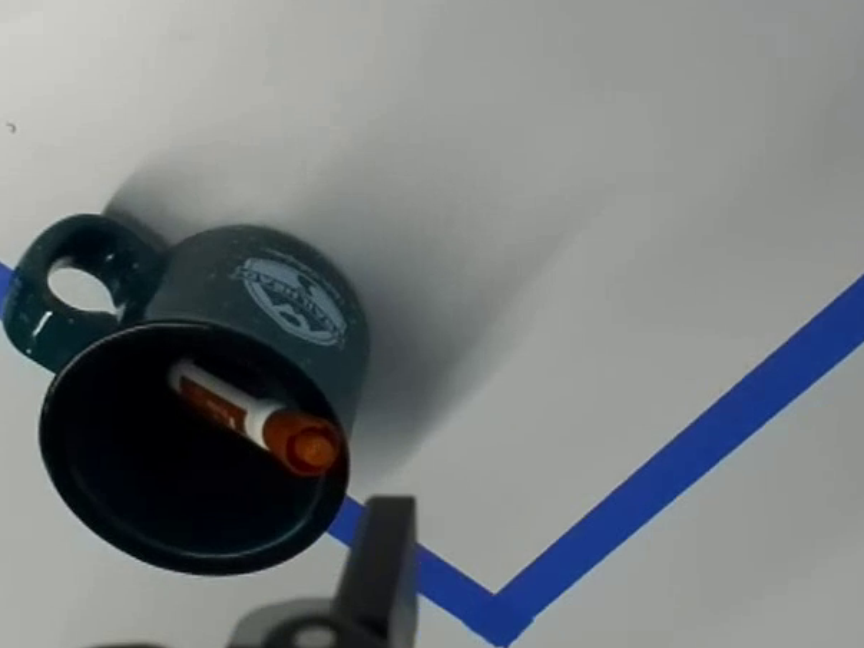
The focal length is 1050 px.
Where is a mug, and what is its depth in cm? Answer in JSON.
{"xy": [238, 303], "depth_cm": 35.1}
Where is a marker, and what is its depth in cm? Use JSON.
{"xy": [290, 432], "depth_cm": 32.6}
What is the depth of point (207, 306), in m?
0.343
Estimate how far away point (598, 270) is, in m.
0.415
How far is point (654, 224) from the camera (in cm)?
40.5
